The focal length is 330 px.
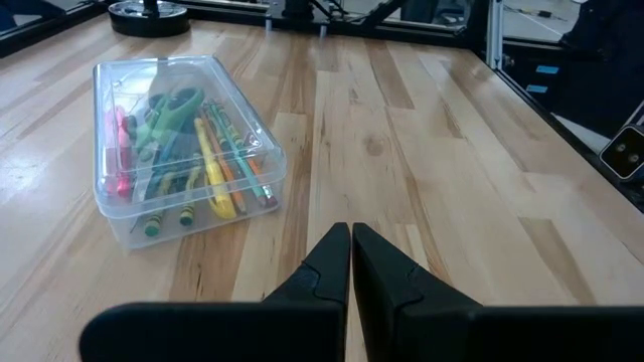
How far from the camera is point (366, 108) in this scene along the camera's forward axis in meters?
0.418

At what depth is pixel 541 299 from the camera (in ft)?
0.729

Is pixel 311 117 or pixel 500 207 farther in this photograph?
pixel 311 117

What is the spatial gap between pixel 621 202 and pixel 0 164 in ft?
1.850

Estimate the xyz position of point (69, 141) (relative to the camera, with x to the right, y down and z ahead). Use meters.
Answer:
(-0.239, -0.040, 0.302)

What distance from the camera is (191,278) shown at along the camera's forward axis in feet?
0.683

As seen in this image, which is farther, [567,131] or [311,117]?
[567,131]

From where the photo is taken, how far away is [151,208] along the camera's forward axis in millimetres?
201

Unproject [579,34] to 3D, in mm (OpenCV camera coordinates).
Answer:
(545, -319, 690)

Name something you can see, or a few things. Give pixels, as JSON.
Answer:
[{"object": "school supplies", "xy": [191, 151]}]

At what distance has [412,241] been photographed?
25.1 cm

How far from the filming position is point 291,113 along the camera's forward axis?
0.388 metres

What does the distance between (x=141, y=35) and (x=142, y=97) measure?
0.321 m

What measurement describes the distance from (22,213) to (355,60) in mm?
475

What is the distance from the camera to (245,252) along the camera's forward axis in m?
0.228

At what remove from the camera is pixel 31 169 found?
268 mm

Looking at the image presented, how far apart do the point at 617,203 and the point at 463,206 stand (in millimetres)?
164

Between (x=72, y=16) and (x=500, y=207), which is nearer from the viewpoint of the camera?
(x=500, y=207)
